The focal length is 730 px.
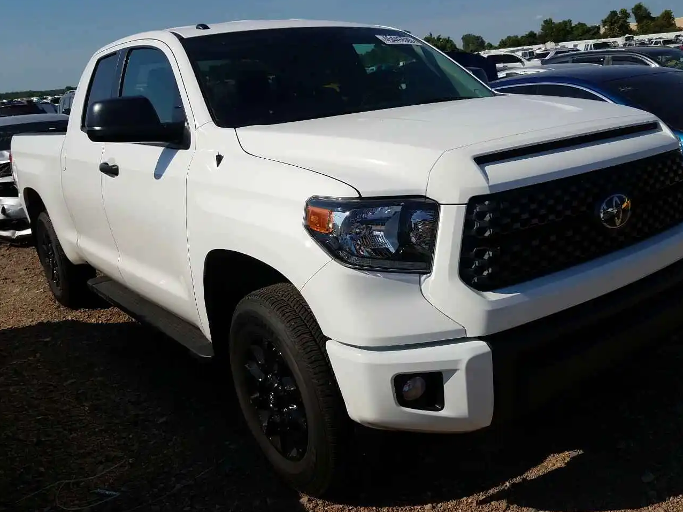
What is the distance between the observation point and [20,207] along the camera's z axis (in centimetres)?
864

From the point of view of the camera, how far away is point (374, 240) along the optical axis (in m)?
2.50

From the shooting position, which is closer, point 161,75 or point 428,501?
point 428,501

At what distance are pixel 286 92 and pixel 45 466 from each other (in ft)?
7.13

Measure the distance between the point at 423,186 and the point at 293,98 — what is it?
135 centimetres

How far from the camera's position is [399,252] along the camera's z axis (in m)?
2.49

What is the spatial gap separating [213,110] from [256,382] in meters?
1.26

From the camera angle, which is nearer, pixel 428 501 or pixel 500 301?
pixel 500 301

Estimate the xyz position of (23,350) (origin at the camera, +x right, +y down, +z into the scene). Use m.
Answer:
(-2.24, 0.67, 5.30)

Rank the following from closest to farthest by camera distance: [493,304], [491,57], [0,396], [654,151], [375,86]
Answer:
[493,304] → [654,151] → [375,86] → [0,396] → [491,57]

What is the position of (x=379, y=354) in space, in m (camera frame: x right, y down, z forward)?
(0.13, 0.33, 2.44)

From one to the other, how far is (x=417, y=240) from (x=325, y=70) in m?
1.65

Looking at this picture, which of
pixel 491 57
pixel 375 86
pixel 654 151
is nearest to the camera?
pixel 654 151

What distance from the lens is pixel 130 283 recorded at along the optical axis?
14.0 feet

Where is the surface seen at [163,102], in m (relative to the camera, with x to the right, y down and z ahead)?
(-0.92, -0.80, 3.89)

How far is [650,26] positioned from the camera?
66039 millimetres

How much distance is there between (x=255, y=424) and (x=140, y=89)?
82.4 inches

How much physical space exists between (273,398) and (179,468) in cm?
78

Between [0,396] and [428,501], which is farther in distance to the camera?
[0,396]

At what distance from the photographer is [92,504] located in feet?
10.7

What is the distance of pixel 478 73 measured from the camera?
17.8 feet

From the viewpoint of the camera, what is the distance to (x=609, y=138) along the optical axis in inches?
113

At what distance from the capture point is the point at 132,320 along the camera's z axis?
5693 millimetres
